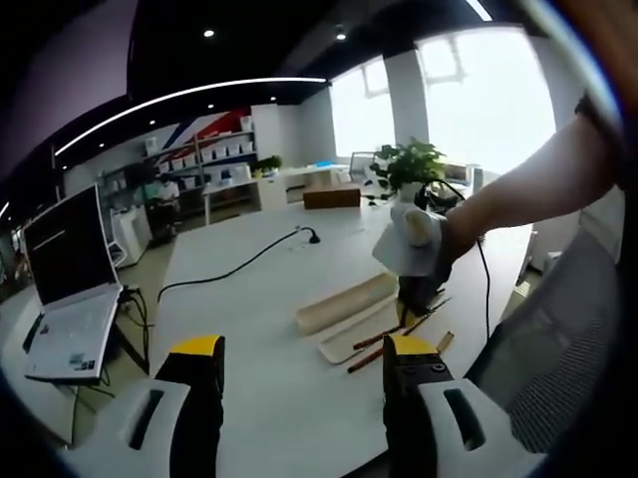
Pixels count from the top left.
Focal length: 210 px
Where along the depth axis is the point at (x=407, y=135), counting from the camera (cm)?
I'd say 252 cm.
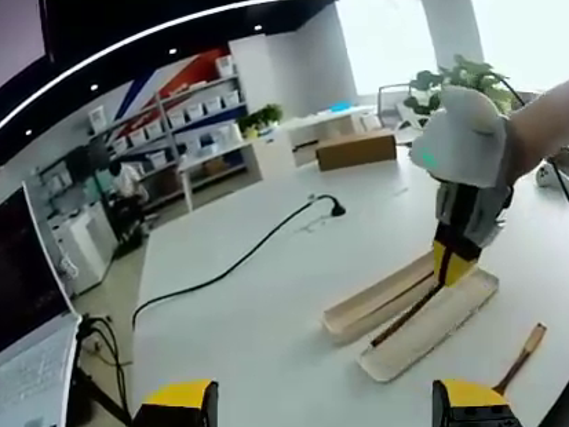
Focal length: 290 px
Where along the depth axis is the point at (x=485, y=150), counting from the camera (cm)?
I'd say 17 cm.
